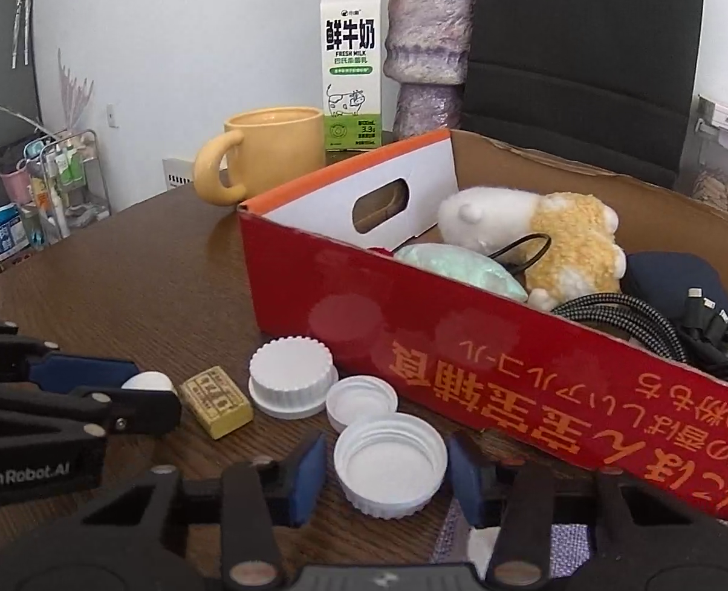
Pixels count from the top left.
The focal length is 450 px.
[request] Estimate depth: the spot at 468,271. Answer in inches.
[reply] About 7.1 inches
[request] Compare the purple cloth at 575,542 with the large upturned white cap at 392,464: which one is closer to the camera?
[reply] The purple cloth
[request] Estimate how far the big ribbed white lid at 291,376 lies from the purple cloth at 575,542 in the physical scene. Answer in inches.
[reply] About 5.2 inches
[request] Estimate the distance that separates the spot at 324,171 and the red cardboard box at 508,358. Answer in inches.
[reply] About 6.0 inches
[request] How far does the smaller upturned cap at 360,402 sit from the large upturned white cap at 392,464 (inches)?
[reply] About 1.5 inches
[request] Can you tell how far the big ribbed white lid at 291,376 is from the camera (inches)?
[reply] About 7.5 inches
